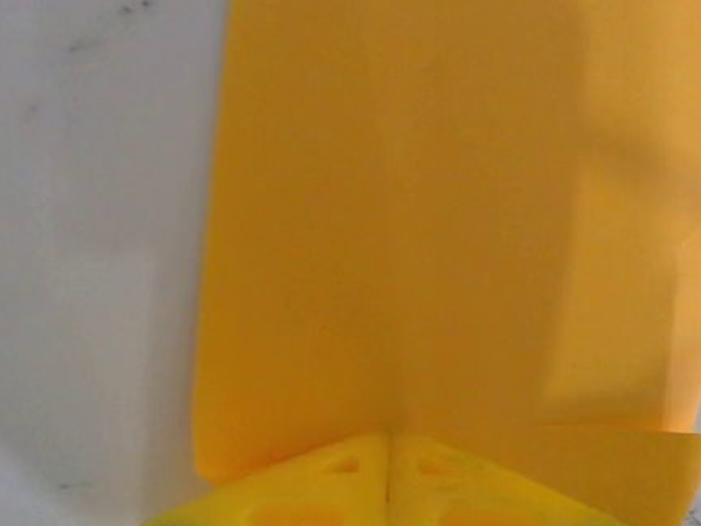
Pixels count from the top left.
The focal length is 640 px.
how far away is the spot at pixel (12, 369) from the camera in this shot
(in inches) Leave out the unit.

2.7

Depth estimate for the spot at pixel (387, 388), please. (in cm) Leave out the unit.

9.1

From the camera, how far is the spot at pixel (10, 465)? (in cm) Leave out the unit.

7.0

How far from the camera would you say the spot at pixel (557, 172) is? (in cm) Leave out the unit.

9.7

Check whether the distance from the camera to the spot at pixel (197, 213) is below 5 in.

Yes.

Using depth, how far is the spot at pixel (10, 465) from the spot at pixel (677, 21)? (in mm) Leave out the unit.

114

